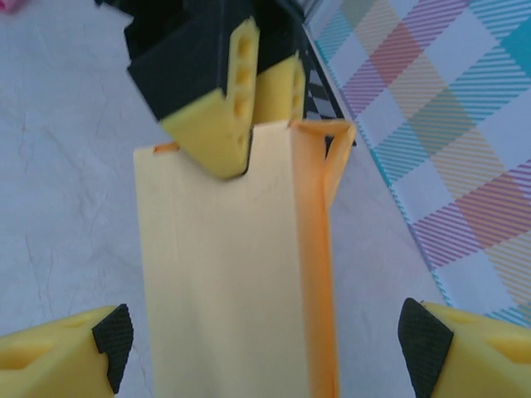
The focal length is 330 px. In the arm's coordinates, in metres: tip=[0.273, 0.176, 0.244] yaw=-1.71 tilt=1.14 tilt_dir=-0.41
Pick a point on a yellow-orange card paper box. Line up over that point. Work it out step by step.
Yellow-orange card paper box: at (236, 256)
Going straight down, the gripper lands at: (151, 373)
Gap right in the image ~ 0.010 m
Gap up in the image ~ 0.041 m
Image right, in the arm's axes = (cos(yaw), sin(yaw)) = (cos(-1.71), sin(-1.71)) = (-0.139, -0.990)
Image up, in the arm's axes = (-sin(yaw), cos(yaw)) = (0.990, -0.139)
Move = gap right * image right + gap up * image up = 0.010 * (-0.139, -0.990) + 0.041 * (0.990, -0.139) = (0.039, -0.016) m
New position = tip + move = (0.273, 0.176) + (0.039, -0.016) = (0.312, 0.160) m
Length of the move = sqrt(0.039**2 + (-0.016)**2) = 0.042 m
Lined up to begin with (within 0.02 m)? 0.042 >= 0.02, so no
